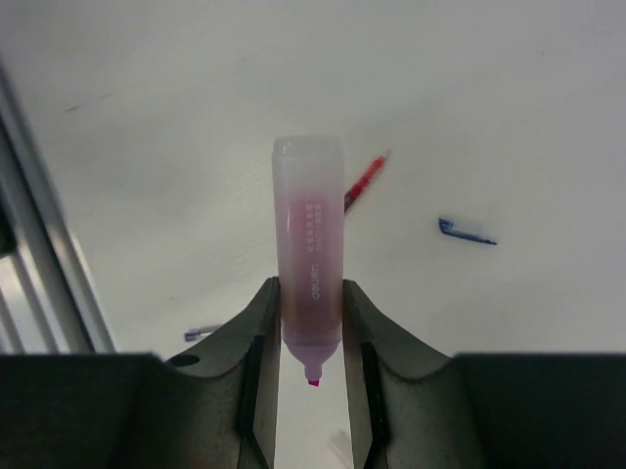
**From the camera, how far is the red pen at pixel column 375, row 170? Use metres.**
It's about 0.314 metres away.

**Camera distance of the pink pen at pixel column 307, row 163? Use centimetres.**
Depth: 12.2 centimetres.

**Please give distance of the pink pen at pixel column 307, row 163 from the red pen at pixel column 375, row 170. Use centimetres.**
Around 20.1 centimetres, point to point.

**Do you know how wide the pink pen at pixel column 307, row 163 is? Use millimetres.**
Around 23 millimetres across.

